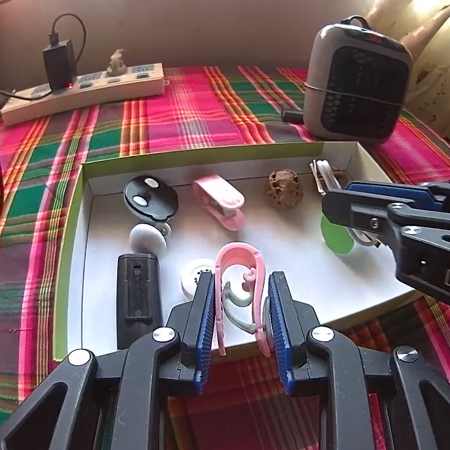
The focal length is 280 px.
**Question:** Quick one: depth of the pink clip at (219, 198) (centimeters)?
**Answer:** 18.6 cm

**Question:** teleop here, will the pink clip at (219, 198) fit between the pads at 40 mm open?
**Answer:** yes

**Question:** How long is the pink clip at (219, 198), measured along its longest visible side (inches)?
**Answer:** 1.7 in

